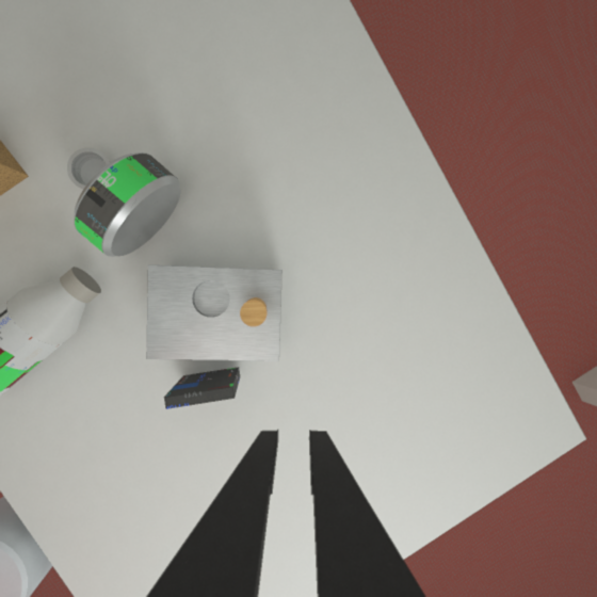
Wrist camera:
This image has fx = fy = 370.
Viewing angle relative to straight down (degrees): 6
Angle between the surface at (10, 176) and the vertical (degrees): 0
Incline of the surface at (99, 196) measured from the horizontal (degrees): 8
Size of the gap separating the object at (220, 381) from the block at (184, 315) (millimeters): 18
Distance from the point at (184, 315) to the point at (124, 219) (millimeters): 83
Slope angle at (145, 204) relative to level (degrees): 89
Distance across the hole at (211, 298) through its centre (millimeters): 30
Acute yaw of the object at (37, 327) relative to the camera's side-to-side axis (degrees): 41
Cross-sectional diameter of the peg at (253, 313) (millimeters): 18
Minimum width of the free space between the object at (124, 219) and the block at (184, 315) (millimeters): 28
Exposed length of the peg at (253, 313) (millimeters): 50
